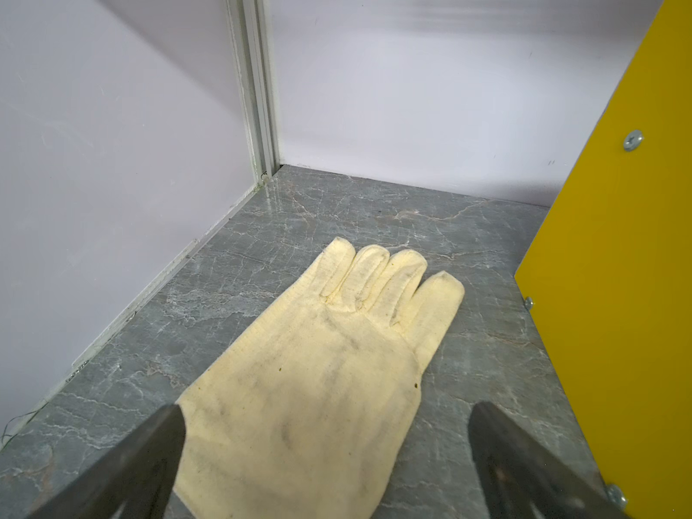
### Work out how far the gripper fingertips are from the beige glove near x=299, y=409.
Approximately 4.3 inches.

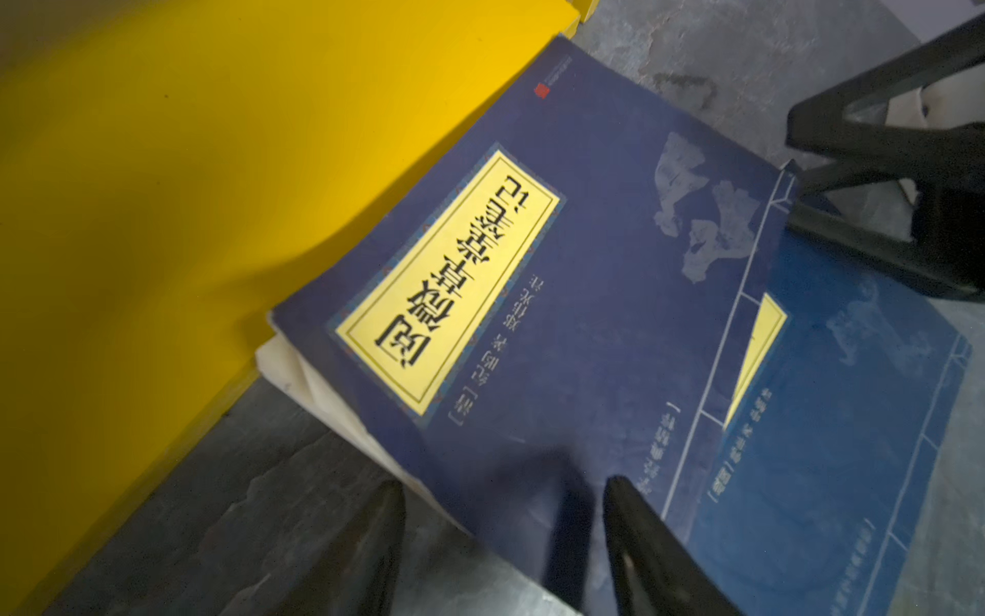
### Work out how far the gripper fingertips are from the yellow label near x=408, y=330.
Approximately 2.0 inches.

